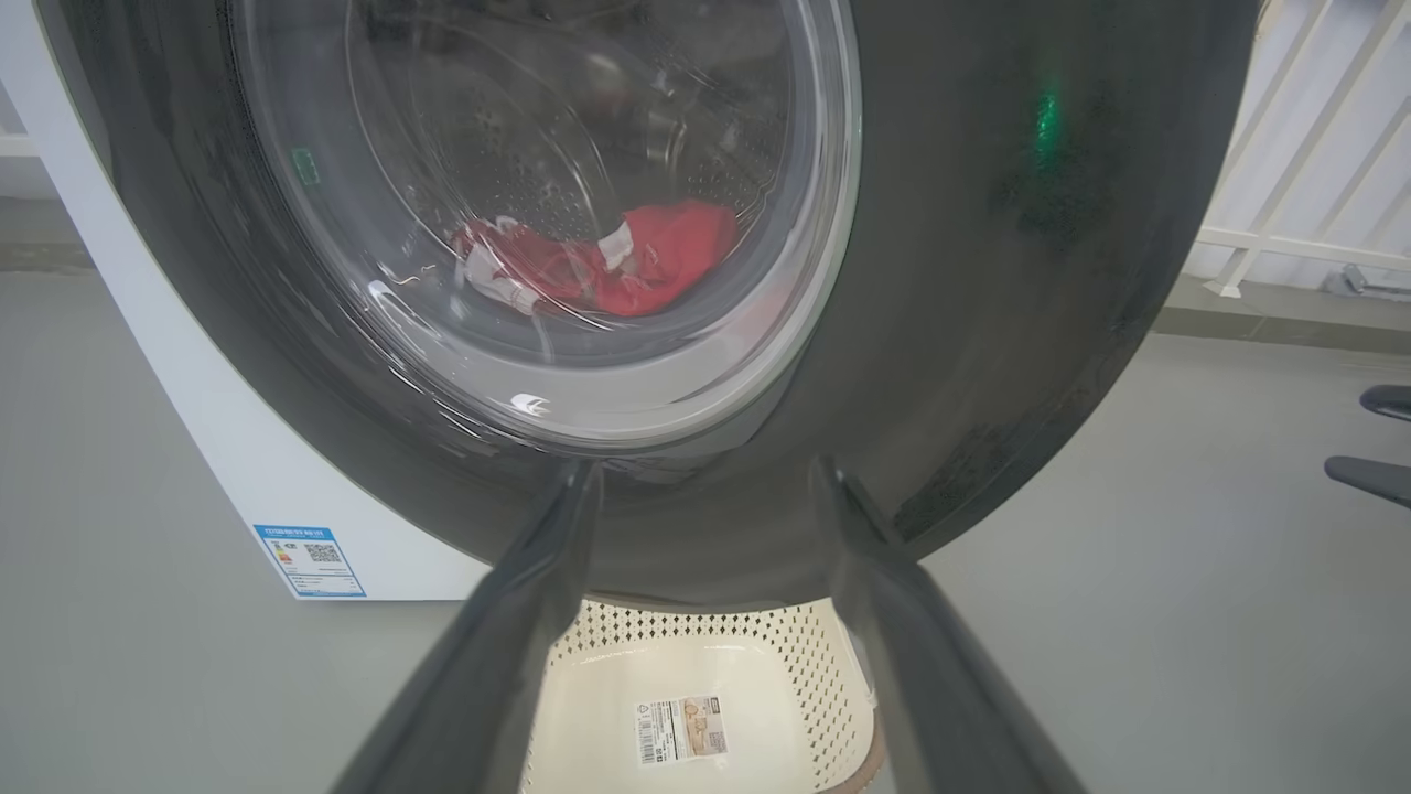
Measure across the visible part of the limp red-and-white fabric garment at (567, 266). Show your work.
Physical size ≈ 20.4 cm
Opposite edges: (456, 276), (729, 252)
Apparent size = √((729 - 456)² + (276 - 252)²) = 274 px
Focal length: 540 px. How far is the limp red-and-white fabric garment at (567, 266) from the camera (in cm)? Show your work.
Depth = focal length × physical size / apparent size = 540 × 20.4 / 274 = 40.2 cm
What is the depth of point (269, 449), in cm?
40.2
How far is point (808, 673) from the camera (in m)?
0.48
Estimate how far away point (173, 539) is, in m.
0.59
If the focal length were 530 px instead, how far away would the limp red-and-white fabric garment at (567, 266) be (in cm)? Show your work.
Depth = focal length × physical size / apparent size = 530 × 20.4 / 274 = 39.5 cm
